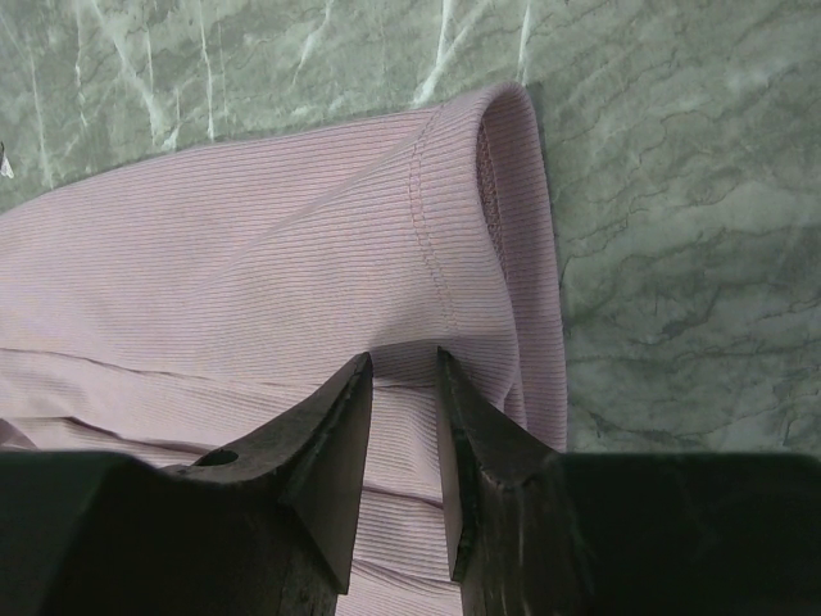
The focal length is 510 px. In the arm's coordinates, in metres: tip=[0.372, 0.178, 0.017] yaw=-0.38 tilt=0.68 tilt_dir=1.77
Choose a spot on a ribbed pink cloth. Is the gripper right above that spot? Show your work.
Ribbed pink cloth: at (295, 218)
Spot straight below the gripper: (409, 361)
Gap right in the image ≈ -0.036 m
Gap up in the image ≈ 0.042 m
Image right, in the arm's axes = (cos(yaw), sin(yaw)) = (cos(-0.38), sin(-0.38)) = (0.929, -0.371)
Image up, in the arm's axes = (-sin(yaw), cos(yaw)) = (0.371, 0.929)
Move = gap right * image right + gap up * image up = -0.036 * (0.929, -0.371) + 0.042 * (0.371, 0.929) = (-0.018, 0.052) m
Target = tip + move = (0.372, 0.178) + (-0.018, 0.052) = (0.354, 0.230) m
Length of the move = sqrt((-0.018)^2 + 0.052^2) = 0.055 m
Lined up (within 0.02 m)? 0.055 >= 0.02, so no
